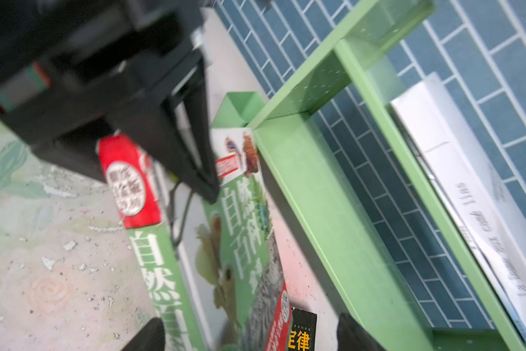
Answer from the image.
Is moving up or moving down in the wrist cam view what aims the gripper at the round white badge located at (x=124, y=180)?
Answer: Looks like up.
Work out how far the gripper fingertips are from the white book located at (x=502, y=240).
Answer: Looks like 10.3 inches.
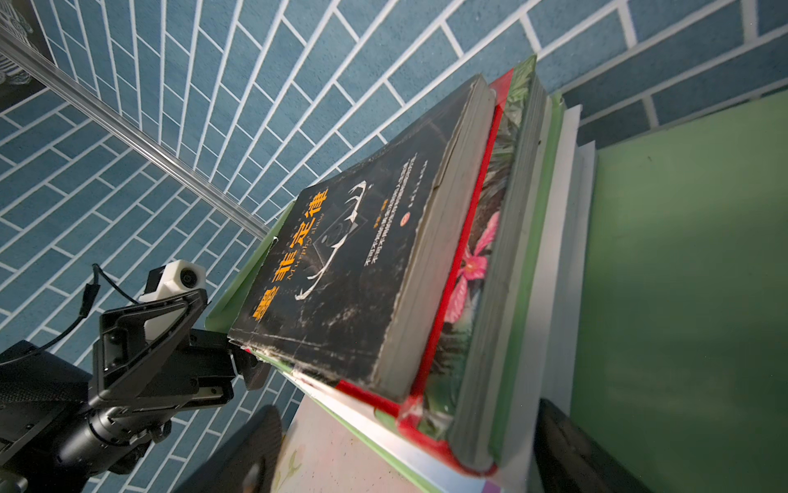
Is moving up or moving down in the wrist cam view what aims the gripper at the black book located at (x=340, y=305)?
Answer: Looks like up.
